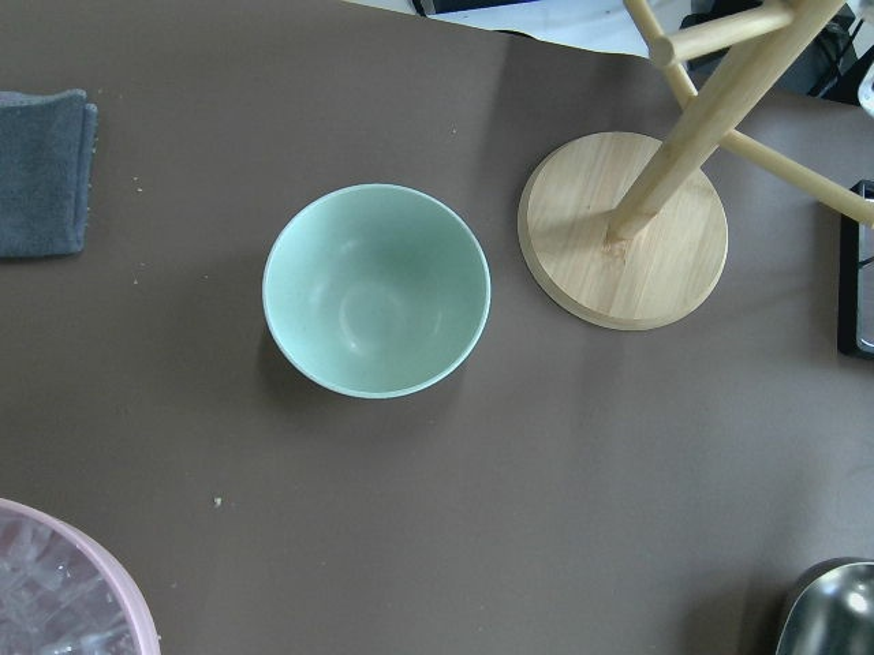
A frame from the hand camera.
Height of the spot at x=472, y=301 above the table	4.6cm
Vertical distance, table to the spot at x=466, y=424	0.0cm
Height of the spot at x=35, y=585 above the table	7.3cm
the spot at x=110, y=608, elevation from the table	8.5cm
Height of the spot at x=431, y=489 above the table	0.0cm
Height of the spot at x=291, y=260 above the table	4.5cm
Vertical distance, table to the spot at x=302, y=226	5.2cm
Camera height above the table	41.1cm
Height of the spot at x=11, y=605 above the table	6.7cm
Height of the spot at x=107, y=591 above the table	8.6cm
